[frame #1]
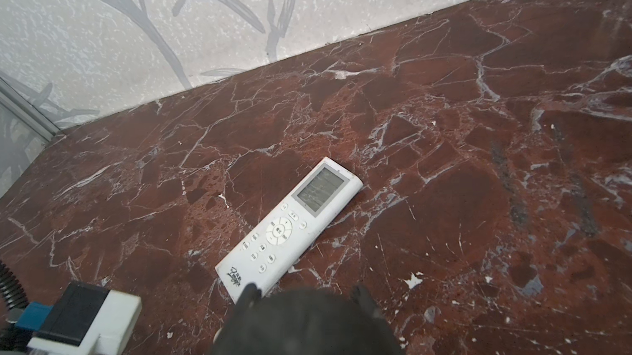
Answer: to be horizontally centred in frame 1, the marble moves left.
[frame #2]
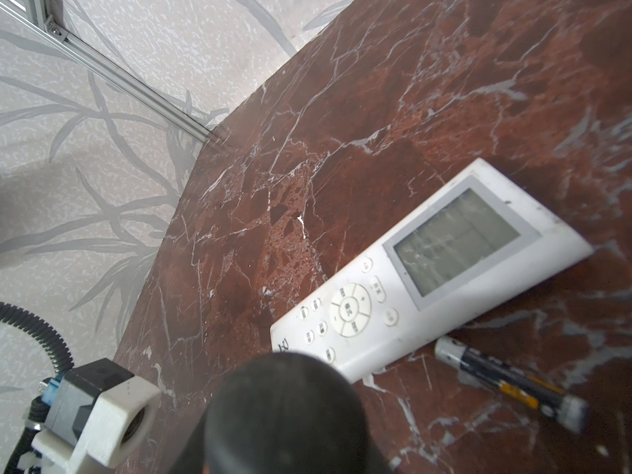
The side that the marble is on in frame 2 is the right.
